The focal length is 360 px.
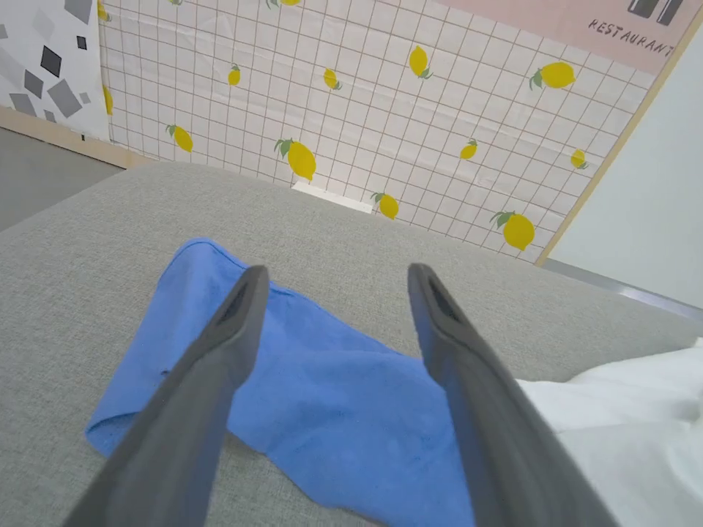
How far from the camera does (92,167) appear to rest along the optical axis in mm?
1018

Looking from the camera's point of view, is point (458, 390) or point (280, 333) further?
point (280, 333)

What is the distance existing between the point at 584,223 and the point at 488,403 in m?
1.245

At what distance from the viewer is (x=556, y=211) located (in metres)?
0.914

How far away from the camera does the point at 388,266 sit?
0.353 m

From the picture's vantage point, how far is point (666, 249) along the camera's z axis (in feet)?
3.685

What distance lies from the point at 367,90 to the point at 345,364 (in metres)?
0.761

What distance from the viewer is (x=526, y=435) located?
0.231 ft

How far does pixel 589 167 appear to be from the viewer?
848mm

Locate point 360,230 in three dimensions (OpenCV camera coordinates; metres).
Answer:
(0.009, -0.038, 0.406)

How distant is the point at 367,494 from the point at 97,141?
1.240 metres

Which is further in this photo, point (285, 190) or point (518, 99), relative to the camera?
point (518, 99)

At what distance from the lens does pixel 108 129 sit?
979 millimetres

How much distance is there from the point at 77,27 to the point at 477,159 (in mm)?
1068

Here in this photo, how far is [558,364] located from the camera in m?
0.303

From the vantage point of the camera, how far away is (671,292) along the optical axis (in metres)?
1.197

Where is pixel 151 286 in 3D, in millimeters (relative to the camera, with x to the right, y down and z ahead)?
(-148, 17, 254)

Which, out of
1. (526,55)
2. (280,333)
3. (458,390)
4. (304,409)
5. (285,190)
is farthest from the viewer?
(526,55)

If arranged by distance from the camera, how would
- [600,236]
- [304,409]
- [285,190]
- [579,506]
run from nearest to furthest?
[579,506] < [304,409] < [285,190] < [600,236]

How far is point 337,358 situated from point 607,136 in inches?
34.55

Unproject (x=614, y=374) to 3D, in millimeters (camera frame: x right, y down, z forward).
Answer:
(210, 89, 299)

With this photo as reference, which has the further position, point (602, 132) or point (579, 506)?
point (602, 132)

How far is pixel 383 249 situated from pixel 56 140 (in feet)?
4.018
